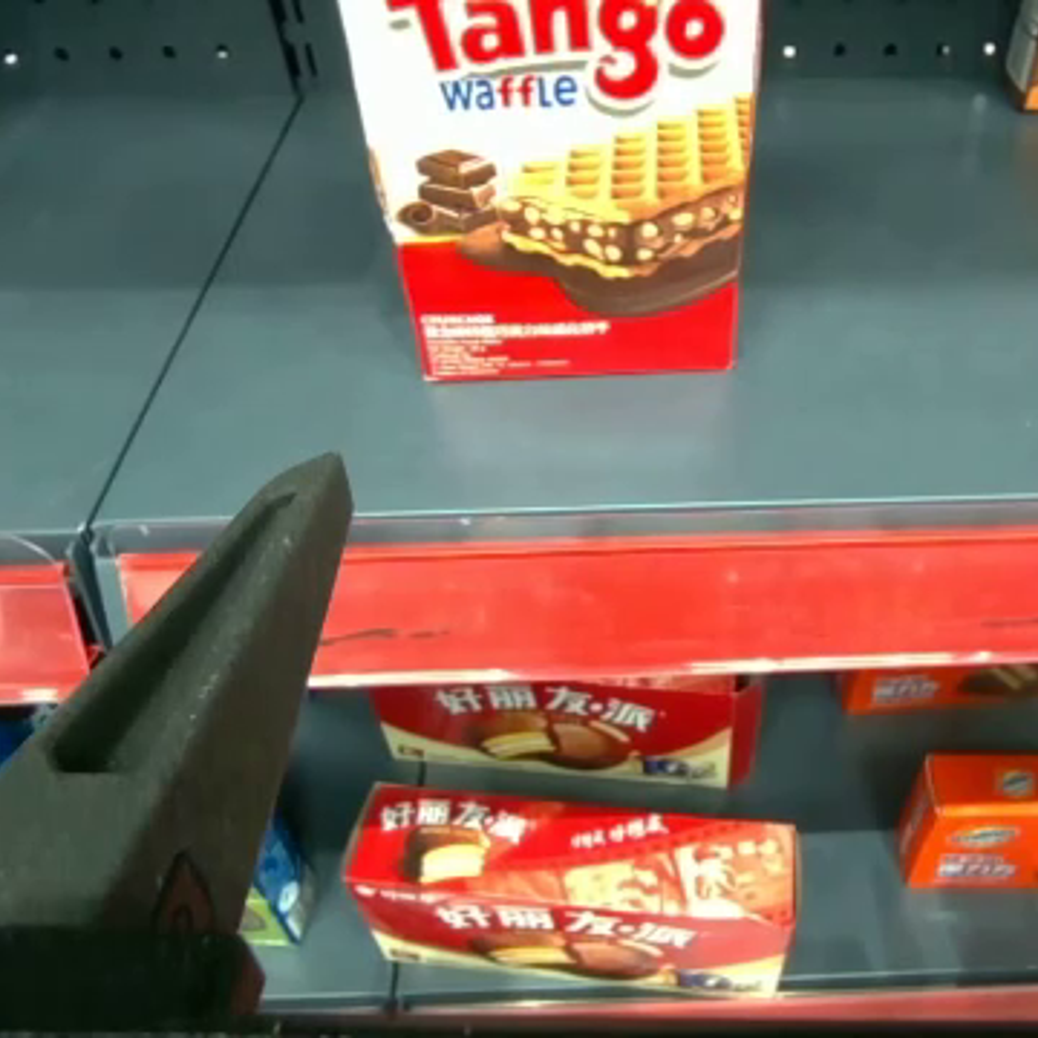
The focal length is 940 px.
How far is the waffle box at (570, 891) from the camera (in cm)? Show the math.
Physical size ≈ 22.4 cm
Endpoints: (346, 869), (793, 914)
Size in pixels = √((793 − 346)² + (914 − 869)²) = 449 px
Distance = focal length × physical size / size in pixels = 940 × 22.4 / 449 = 46.9 cm
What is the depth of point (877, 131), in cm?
39.6
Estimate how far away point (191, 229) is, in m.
0.33
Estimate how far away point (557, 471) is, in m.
0.25
